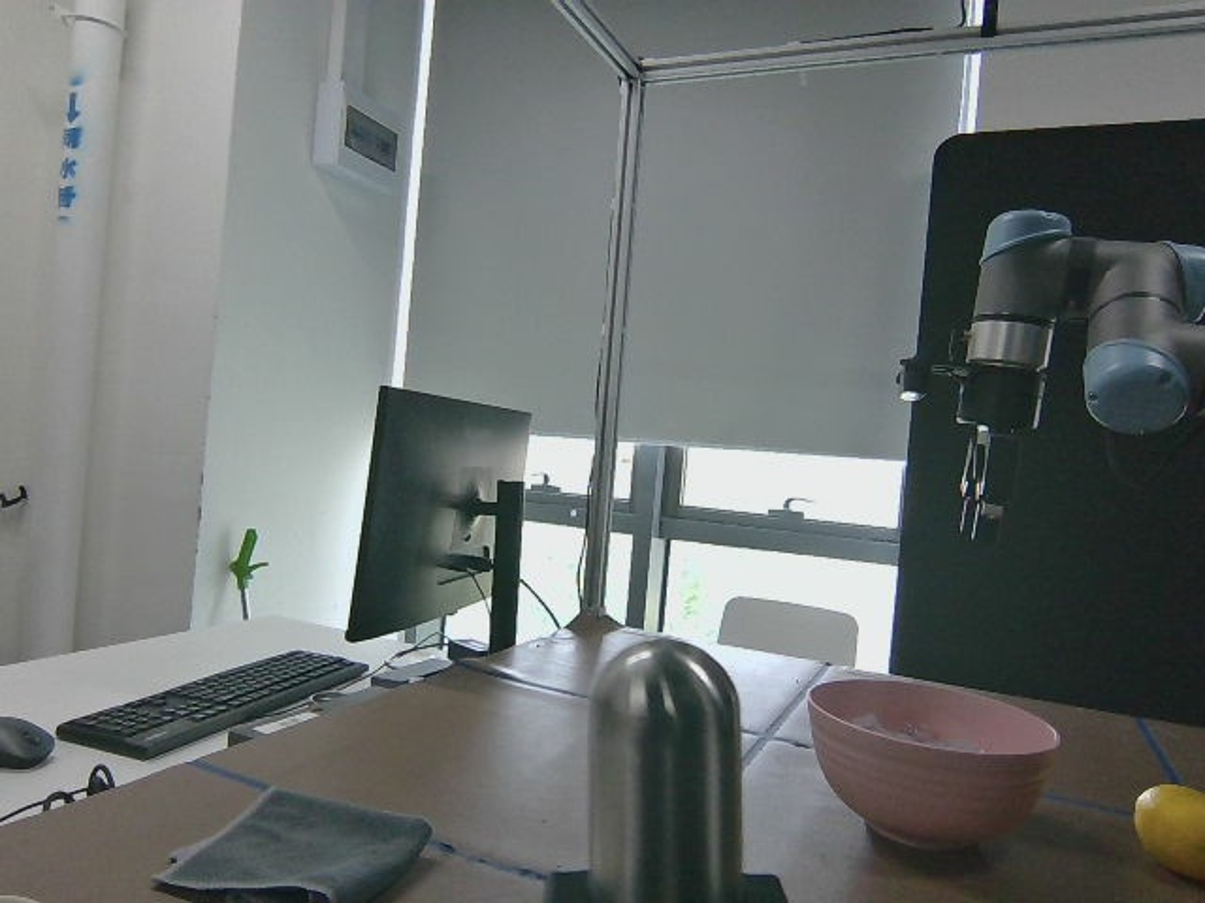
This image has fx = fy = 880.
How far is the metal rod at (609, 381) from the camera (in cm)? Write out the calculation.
Actual span ≈ 88.7 cm
Edges: (591, 612), (634, 81)
Apparent span = √((634 − 591)² + (612 − 81)²) = 533 px
Depth = focal length × actual span ÷ apparent span = 880 × 88.7 ÷ 533 = 146.4 cm
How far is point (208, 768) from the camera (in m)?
0.731
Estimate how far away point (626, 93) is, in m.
1.465
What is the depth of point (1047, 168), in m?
2.183
